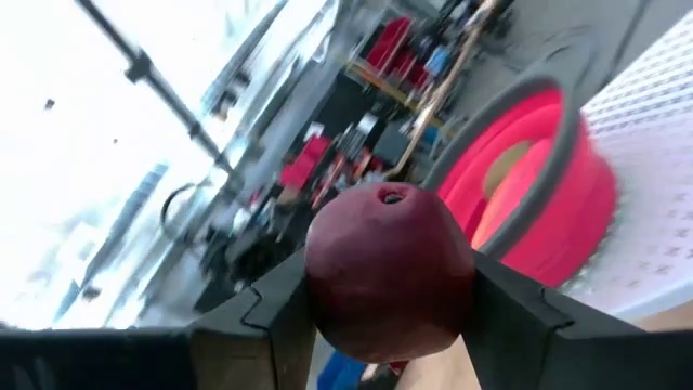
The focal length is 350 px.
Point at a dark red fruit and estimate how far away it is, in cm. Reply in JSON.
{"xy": [391, 260], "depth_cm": 7.6}
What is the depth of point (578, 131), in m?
0.196
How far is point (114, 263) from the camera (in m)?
4.251
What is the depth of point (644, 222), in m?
0.207
